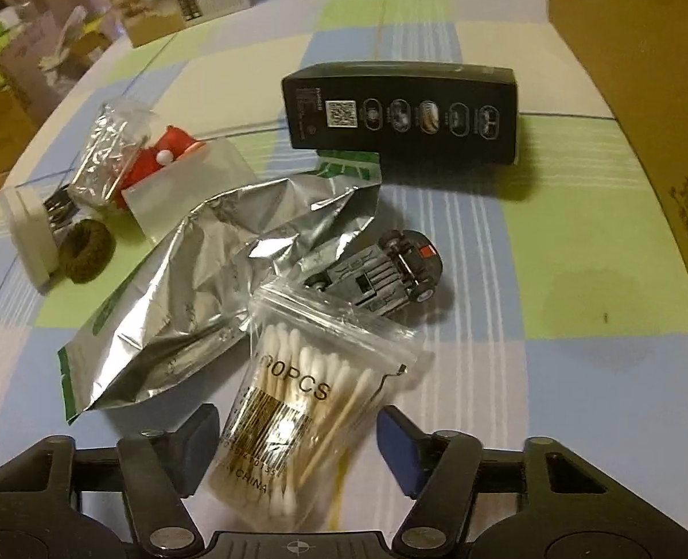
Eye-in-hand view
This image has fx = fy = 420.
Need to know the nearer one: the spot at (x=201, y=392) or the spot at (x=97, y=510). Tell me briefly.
the spot at (x=97, y=510)
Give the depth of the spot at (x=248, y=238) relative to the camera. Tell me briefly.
Somewhere near 19.5cm.
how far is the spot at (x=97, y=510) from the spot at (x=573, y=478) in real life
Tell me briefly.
Around 17.7cm, point to point.
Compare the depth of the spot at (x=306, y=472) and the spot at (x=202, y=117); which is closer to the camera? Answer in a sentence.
The spot at (x=306, y=472) is closer.
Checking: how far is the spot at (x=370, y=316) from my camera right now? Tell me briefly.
17.6cm, roughly.
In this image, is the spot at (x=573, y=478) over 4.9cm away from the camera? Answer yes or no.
Yes.
